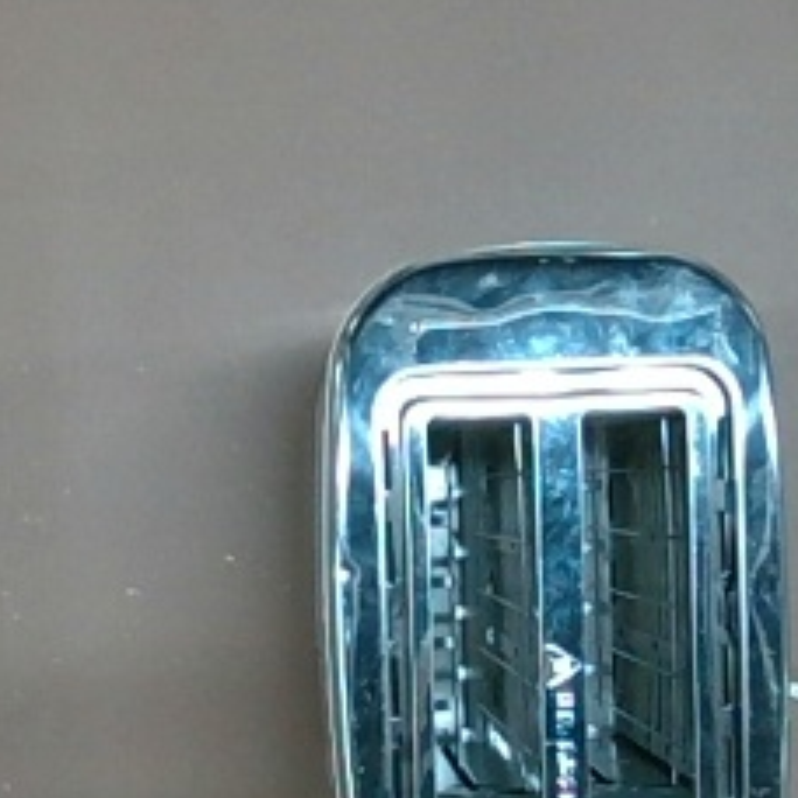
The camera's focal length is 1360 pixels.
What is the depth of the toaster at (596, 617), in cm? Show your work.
Real size ≈ 15.5 cm
Endpoints: (328, 631), (786, 608)
Size in pixels = √((786 - 328)² + (631 - 608)²) = 459 px
Distance from the camera = focal length × real size / size in pixels = 1360 × 15.5 / 459 = 45.9 cm
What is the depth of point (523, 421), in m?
0.454
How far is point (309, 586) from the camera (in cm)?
63.6
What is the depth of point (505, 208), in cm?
63.0
